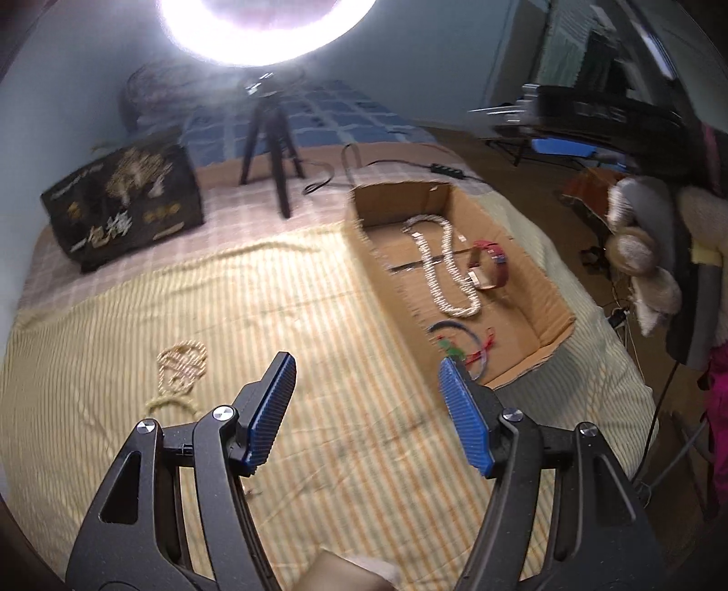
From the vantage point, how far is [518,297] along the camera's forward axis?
0.312 metres

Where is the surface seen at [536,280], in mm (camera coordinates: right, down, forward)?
(202, -8, 286)

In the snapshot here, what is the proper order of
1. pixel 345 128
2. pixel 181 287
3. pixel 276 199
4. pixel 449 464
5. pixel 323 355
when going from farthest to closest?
pixel 345 128 → pixel 276 199 → pixel 181 287 → pixel 323 355 → pixel 449 464

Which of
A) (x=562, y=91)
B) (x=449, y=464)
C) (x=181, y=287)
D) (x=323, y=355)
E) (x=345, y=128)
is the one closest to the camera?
(x=562, y=91)

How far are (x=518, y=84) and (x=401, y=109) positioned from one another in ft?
3.624

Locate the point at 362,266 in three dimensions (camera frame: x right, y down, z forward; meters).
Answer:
(-0.002, -0.023, 0.317)

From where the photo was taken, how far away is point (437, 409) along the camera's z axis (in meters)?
0.233

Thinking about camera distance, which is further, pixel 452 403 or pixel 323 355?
pixel 323 355

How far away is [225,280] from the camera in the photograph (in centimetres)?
29.0

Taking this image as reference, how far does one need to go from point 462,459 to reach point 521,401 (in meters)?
0.091

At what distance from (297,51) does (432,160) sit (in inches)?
15.46

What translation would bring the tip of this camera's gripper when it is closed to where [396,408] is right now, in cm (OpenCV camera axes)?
(2.8, 7.2, 9.9)

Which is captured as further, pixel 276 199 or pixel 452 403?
pixel 276 199

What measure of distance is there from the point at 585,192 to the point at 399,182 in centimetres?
158.6

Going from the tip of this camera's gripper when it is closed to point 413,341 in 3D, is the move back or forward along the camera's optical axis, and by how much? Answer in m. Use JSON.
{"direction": "forward", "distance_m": 0.111}

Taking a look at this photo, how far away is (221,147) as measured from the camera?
54.4 centimetres

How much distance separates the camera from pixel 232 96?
79.1 centimetres

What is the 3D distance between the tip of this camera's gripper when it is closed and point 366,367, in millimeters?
127

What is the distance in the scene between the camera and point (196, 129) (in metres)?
0.624

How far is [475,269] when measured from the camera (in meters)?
0.335

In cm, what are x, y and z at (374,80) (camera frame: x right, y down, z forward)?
(5.9, -127.7, 138.8)

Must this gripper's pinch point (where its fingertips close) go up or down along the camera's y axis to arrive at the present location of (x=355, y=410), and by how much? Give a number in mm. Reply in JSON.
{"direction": "down", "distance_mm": 71}

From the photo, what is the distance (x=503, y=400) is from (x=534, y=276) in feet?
0.489

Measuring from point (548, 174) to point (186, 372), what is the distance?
2306mm

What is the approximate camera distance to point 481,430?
2.70 inches

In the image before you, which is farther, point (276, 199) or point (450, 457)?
point (276, 199)

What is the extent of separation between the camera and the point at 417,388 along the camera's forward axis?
24.3 centimetres
